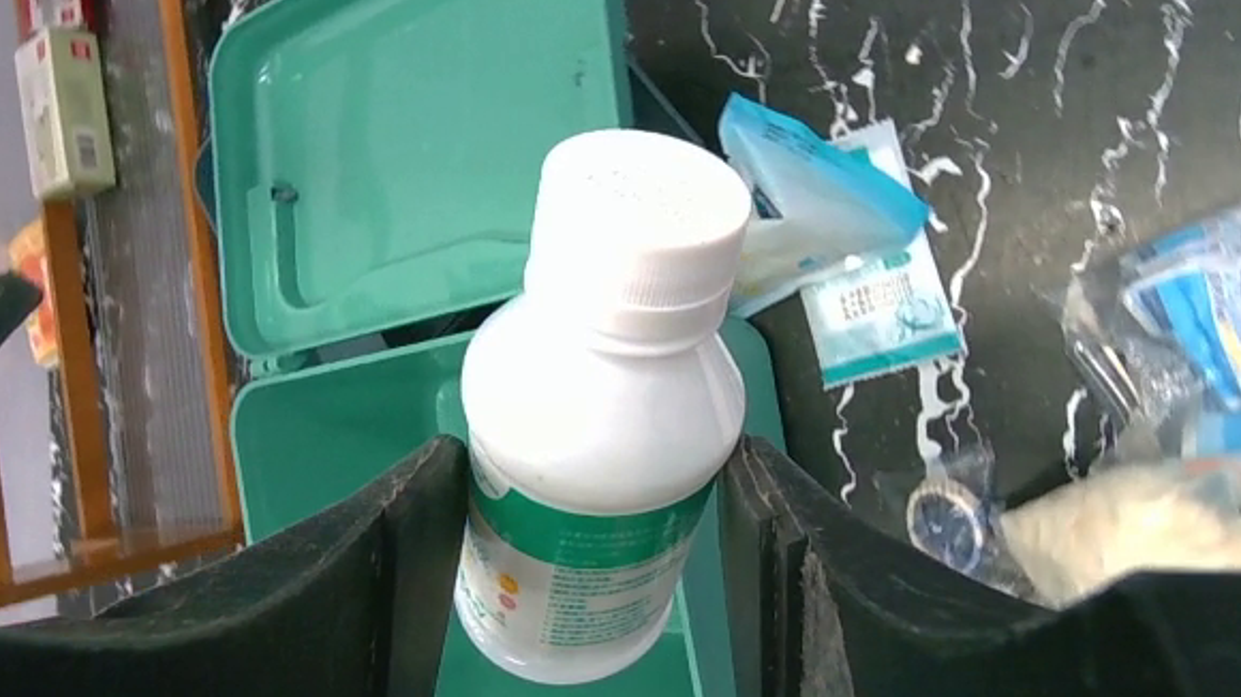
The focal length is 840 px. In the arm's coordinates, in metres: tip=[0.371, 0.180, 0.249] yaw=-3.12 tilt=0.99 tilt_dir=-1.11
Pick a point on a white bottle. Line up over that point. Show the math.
White bottle: pixel (602, 383)
Going straight down, the gripper lands at: (593, 449)
Gap right in the picture ≈ 0.018 m
Gap up in the picture ≈ 0.013 m
Picture right, in the arm's axes = (cos(yaw), sin(yaw)) = (cos(-3.12), sin(-3.12)) = (-1.000, -0.022)
Picture up, in the arm's axes = (-sin(yaw), cos(yaw)) = (0.022, -1.000)
Move = gap right × picture right + gap up × picture up = 0.018 × (-1.000, -0.022) + 0.013 × (0.022, -1.000) = (-0.018, -0.013) m
Target = tip + move = (0.371, 0.180) + (-0.018, -0.013) = (0.353, 0.167) m
Distance to move = √((-0.018)² + (-0.013)²) = 0.022 m
Lined up before moving (within 0.02 m)? 0.022 ≥ 0.02, so no
